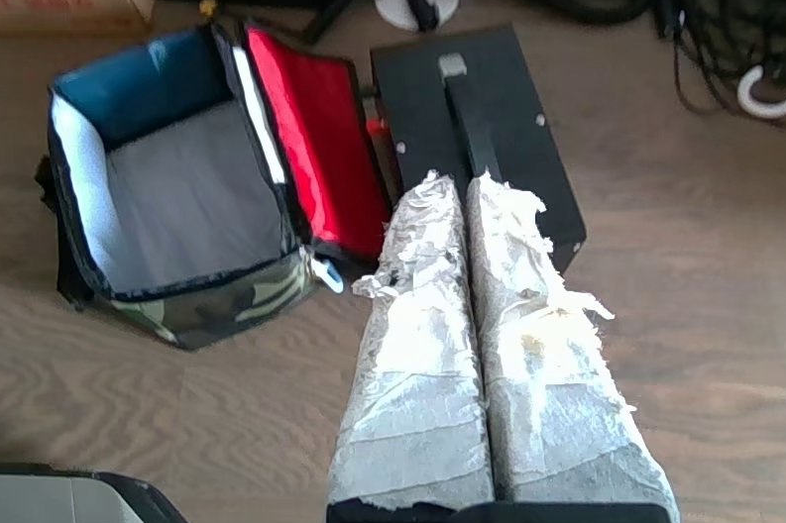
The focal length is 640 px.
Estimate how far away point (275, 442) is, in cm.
66.7
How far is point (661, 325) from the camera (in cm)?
70.5
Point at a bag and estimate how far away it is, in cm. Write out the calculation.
Location: (216, 201)
Opposite edges: (58, 222), (370, 143)
Size in pixels = √((370 − 58)² + (222 − 143)²) = 322 px
Physical size ≈ 36.3 cm
Depth = focal length × physical size ÷ size in pixels = 640 × 36.3 ÷ 322 = 72.1 cm
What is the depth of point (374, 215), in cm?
73.9
